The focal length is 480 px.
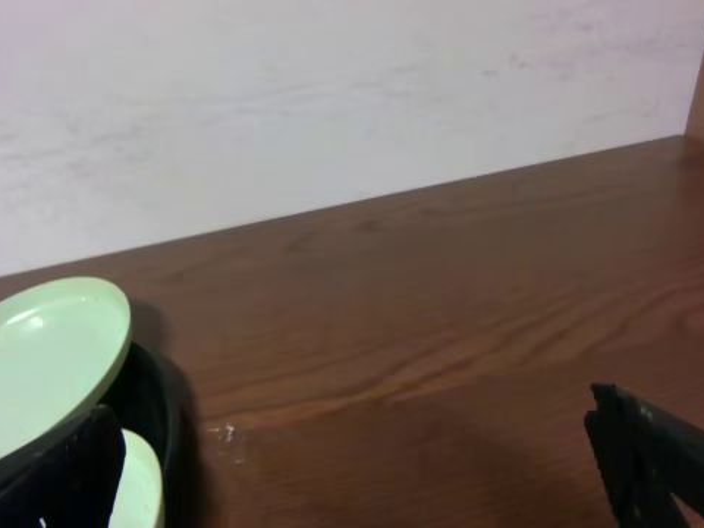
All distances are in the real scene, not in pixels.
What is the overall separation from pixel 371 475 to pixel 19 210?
0.532 metres

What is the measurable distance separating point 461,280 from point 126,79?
0.412 meters

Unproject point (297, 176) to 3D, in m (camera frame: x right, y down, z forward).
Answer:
(-0.069, -0.109, 0.596)

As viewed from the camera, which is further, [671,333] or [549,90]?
[549,90]

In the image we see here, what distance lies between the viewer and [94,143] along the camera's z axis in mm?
535

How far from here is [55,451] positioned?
75 mm

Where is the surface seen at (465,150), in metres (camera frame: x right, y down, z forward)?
(0.147, -0.147, 0.618)

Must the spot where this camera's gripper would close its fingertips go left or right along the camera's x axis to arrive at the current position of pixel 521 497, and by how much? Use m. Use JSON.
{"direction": "right", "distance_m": 0.093}

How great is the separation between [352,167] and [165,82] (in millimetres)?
237

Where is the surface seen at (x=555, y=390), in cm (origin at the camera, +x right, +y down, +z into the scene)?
(13.3, 8.3, 31.3)

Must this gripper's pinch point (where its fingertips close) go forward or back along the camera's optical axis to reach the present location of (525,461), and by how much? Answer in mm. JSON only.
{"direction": "forward", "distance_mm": 179}

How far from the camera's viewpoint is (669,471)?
0.074m

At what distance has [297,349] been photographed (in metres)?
0.386

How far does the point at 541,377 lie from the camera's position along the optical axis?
0.325 m

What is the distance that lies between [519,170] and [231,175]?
0.376 m

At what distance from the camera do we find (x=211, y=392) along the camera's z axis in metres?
0.358

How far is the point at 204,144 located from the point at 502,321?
390mm

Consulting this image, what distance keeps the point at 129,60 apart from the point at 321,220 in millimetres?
274

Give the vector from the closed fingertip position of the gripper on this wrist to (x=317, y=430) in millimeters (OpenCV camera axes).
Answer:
(-21, 75, 218)

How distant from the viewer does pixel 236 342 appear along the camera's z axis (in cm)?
40.5

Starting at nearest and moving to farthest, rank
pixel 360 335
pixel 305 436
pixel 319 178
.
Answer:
pixel 305 436 → pixel 360 335 → pixel 319 178

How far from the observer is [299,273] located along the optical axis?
1.608ft

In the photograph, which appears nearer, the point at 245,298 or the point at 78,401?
the point at 78,401

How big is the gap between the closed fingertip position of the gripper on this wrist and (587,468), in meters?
0.229

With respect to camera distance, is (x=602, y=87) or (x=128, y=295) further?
(x=602, y=87)

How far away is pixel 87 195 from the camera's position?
0.563 metres

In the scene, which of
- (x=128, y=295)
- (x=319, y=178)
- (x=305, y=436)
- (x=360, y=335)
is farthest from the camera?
(x=319, y=178)
